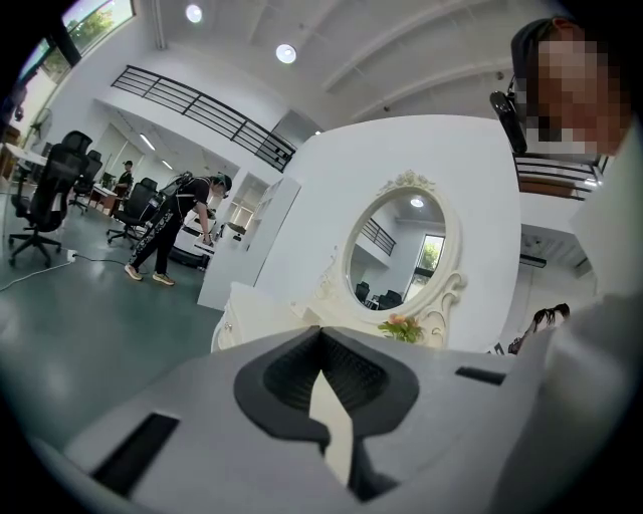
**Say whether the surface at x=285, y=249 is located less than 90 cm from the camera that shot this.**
no

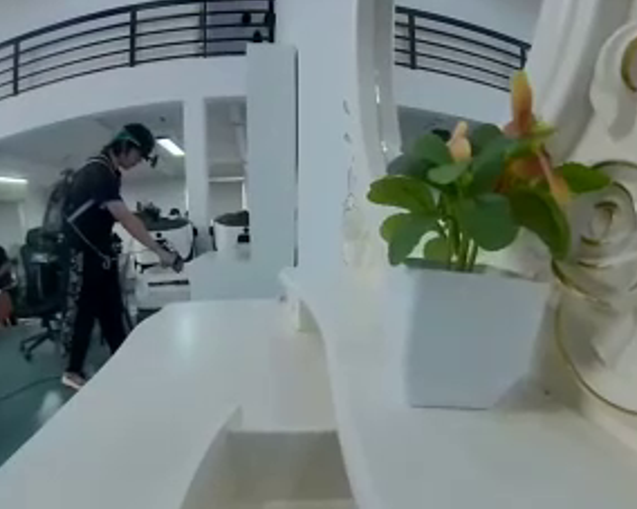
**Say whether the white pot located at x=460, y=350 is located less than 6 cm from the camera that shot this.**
no

